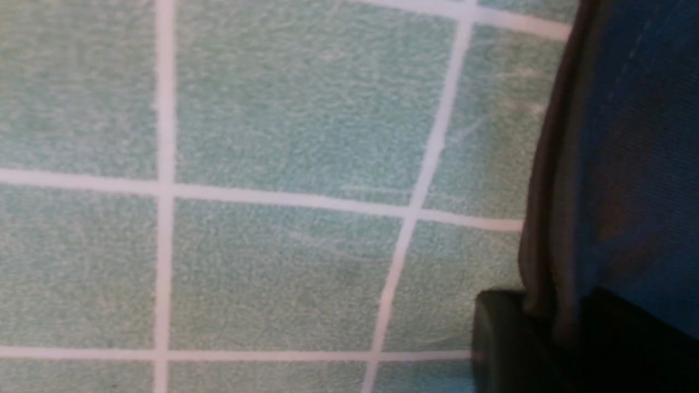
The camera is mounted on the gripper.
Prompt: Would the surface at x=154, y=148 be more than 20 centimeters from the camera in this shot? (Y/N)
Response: N

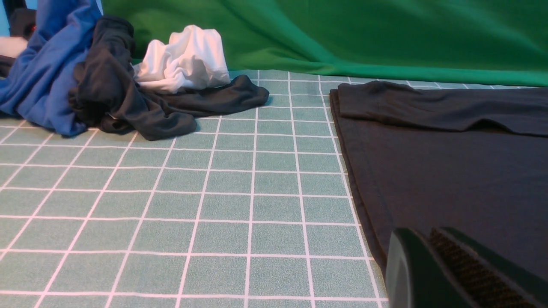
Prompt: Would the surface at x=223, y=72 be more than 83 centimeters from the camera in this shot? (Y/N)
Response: N

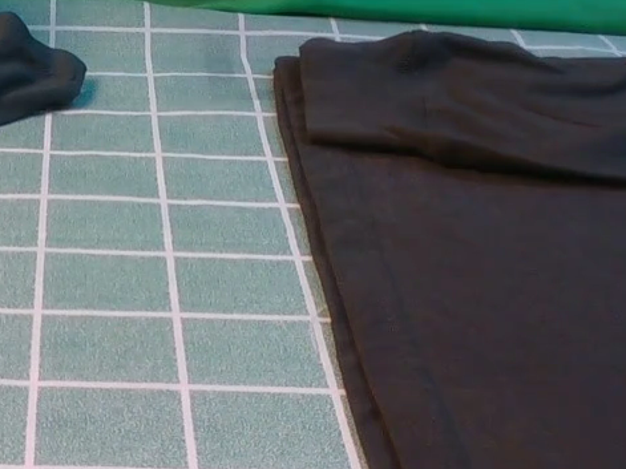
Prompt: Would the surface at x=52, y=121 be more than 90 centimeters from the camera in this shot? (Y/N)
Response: N

